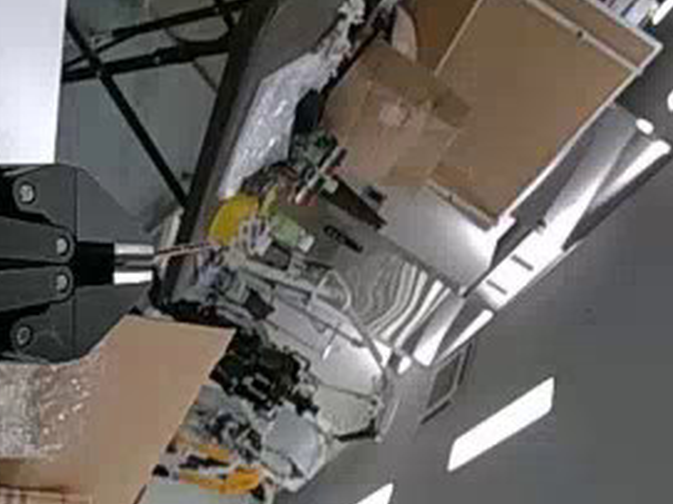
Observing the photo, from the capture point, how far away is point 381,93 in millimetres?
1315

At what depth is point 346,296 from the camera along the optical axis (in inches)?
137.55

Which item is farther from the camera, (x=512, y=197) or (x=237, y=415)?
(x=237, y=415)

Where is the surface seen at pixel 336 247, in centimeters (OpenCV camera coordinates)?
(0.9, -4.2, 467.6)

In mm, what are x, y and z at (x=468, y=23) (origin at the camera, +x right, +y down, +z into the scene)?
(678, -1172, 2733)

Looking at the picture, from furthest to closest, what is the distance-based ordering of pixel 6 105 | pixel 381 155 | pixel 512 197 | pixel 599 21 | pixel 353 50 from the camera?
pixel 512 197
pixel 599 21
pixel 381 155
pixel 353 50
pixel 6 105

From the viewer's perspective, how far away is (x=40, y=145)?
0.335m

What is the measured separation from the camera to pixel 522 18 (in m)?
2.653

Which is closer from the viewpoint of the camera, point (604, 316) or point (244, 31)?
point (244, 31)

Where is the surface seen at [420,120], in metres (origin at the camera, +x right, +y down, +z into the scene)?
(0.211, -0.326, 1.328)

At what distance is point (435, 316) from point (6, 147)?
19.236 ft

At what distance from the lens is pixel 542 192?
17.974 feet

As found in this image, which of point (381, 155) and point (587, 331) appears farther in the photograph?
point (587, 331)

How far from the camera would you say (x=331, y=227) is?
461.6 centimetres

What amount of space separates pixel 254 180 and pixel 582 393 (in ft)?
9.086

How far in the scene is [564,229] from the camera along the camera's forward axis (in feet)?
15.465

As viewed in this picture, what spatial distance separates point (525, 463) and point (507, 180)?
5.855 feet

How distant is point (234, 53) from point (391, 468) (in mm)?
5427

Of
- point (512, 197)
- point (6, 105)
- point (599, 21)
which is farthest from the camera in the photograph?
point (512, 197)

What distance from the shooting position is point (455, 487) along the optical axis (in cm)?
396.2

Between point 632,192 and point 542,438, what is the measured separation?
1.951 m

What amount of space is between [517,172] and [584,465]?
168.7 centimetres

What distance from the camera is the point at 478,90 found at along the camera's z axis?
2974mm
